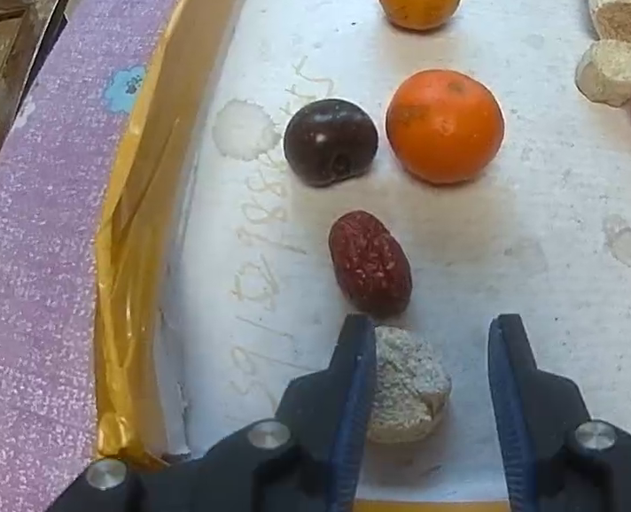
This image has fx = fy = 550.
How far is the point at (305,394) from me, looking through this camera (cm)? About 9.8 cm from the camera.
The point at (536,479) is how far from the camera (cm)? It's 7.2 cm away.
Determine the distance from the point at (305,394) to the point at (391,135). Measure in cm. 8.6 cm or so.
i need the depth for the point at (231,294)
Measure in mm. Somewhere near 154 mm.
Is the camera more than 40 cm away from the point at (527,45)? no
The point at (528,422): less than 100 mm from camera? yes
